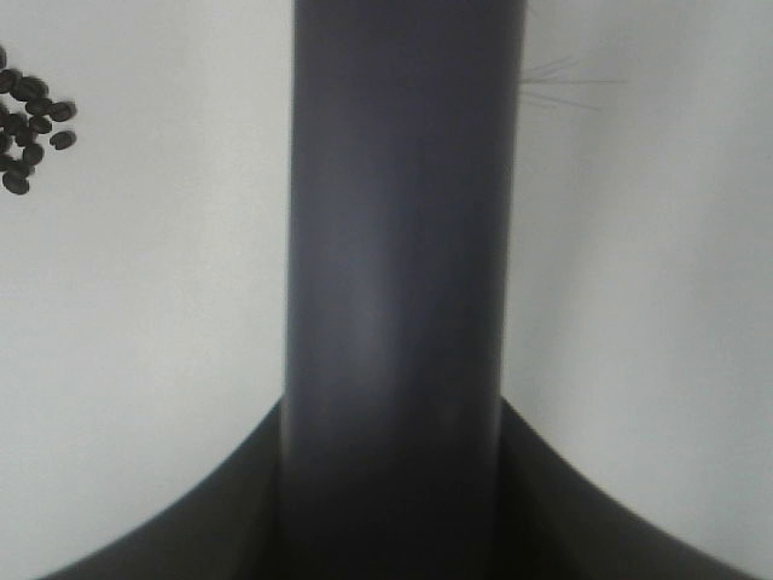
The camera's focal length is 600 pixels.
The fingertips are 6 in off the table.
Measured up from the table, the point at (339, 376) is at 7 in.
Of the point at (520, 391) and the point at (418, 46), the point at (520, 391) is lower.
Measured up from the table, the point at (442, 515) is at 8 in.
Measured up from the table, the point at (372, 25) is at 7 in.
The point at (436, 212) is 7 in above the table.
